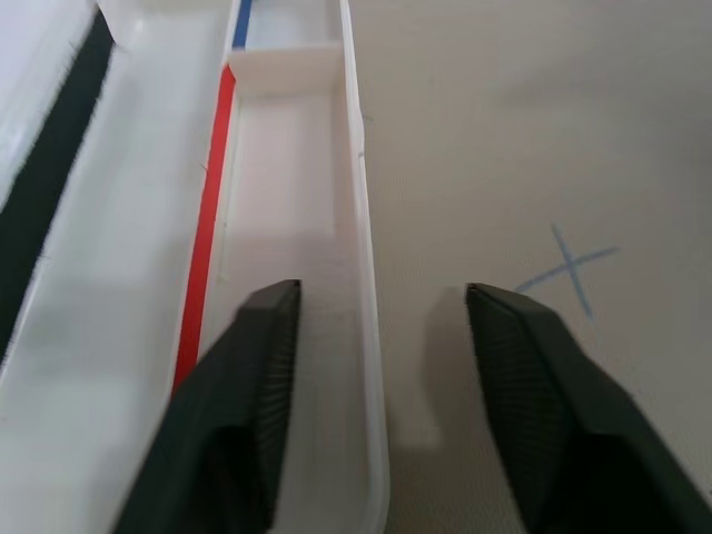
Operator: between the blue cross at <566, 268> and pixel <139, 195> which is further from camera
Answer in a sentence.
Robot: For the blue cross at <566, 268> versus pixel <139, 195>, the deeper object is pixel <139, 195>.
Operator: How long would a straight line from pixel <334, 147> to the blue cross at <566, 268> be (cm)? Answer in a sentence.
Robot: In the real scene, pixel <334, 147> and the blue cross at <566, 268> are separated by 8 centimetres, point to point.
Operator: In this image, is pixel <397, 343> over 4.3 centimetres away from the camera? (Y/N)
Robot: Y
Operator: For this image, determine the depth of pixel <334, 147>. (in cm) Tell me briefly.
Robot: From the lens, pixel <334, 147> is about 14 centimetres away.
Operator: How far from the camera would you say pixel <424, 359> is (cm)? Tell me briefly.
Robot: In camera coordinates, pixel <424, 359> has a depth of 10 centimetres.
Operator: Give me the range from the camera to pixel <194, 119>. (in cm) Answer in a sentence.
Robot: From where the picture was taken, pixel <194, 119> is about 15 centimetres away.
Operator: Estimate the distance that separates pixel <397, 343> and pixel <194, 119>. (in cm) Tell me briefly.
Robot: Pixel <397, 343> and pixel <194, 119> are 10 centimetres apart.
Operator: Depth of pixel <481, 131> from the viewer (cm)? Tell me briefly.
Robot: Pixel <481, 131> is at a depth of 13 centimetres.
